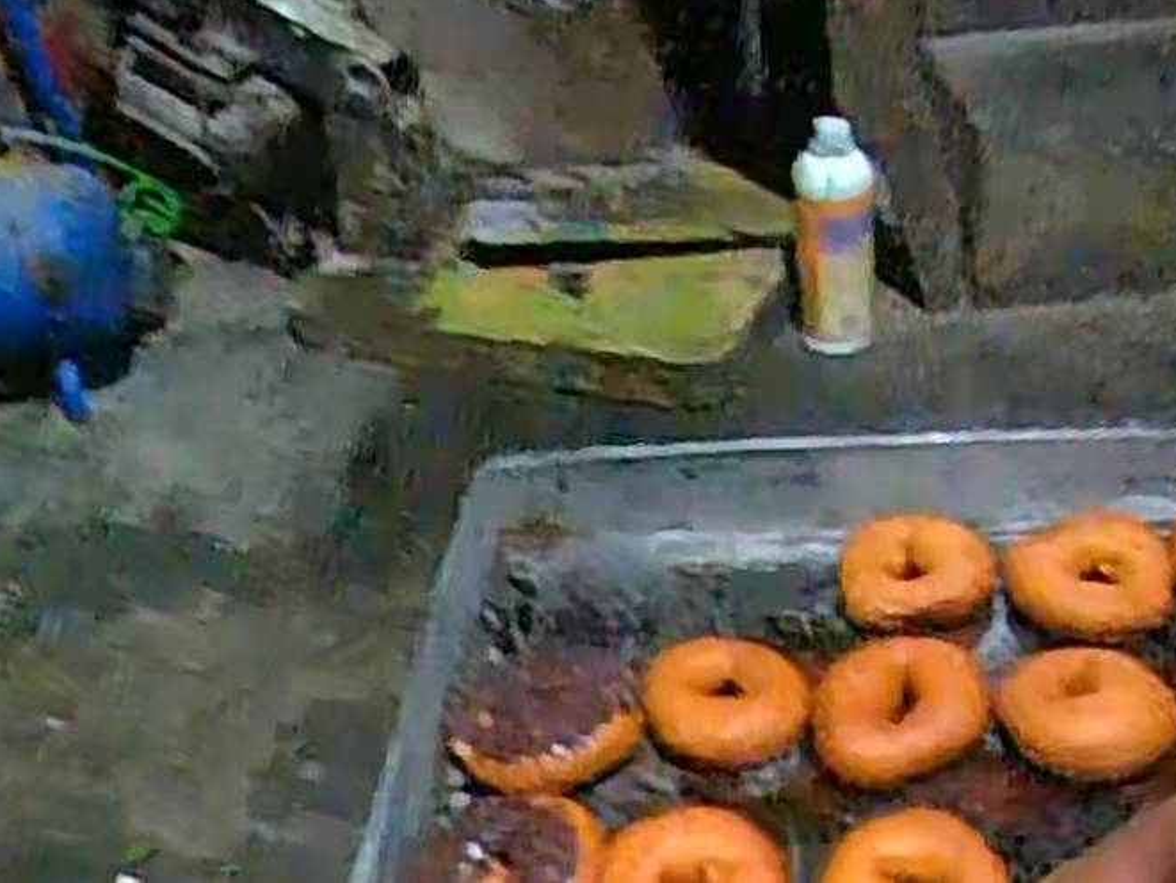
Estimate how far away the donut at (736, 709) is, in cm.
82.6
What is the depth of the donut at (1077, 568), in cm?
86.5
